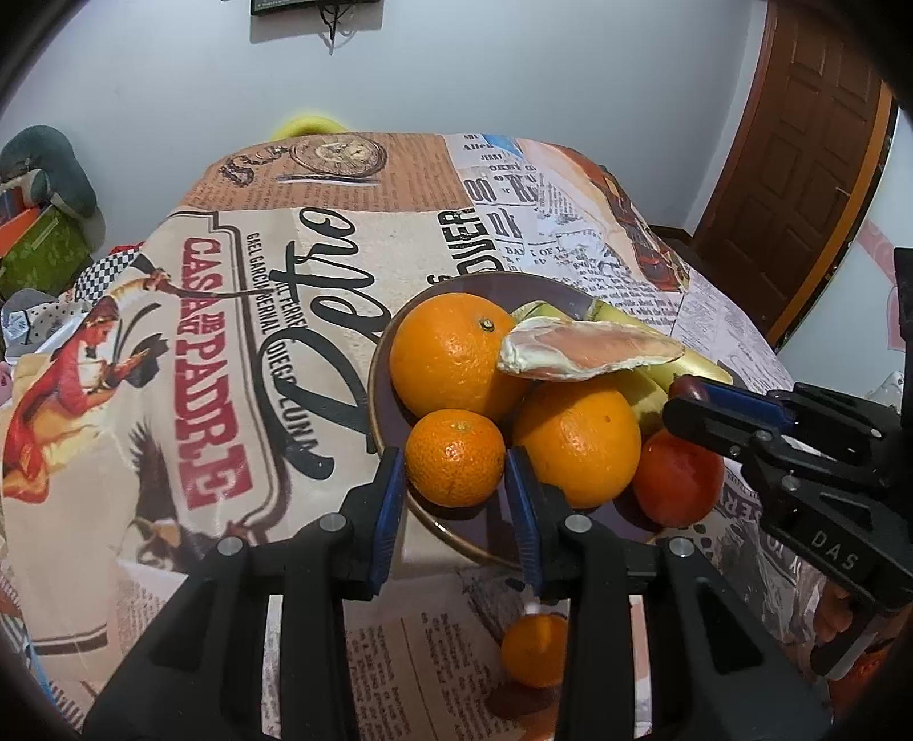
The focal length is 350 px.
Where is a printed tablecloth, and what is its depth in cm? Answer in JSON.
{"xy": [227, 341], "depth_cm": 19.4}
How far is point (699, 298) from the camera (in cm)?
30.8
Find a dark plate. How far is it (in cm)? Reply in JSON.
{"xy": [380, 364], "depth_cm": 17.6}
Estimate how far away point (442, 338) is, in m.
0.14
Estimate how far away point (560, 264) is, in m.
0.30
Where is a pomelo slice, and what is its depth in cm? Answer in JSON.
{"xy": [586, 355], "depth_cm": 13.0}
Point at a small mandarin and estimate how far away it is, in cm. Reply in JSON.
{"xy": [453, 458], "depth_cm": 11.1}
